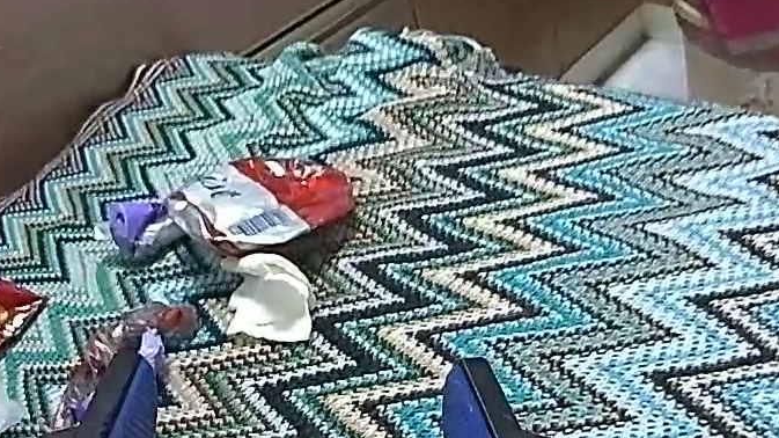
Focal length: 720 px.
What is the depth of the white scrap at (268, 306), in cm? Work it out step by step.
Physical size ≈ 4.5 cm
Endpoints: (265, 340), (275, 253)
Apparent size = sqrt((275 - 265)^2 + (340 - 253)^2) = 88 px
Depth = focal length * physical size / apparent size = 720 * 4.5 / 88 = 36.8 cm
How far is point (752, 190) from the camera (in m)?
0.313
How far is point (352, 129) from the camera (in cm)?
46.8
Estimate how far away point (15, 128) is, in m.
0.625
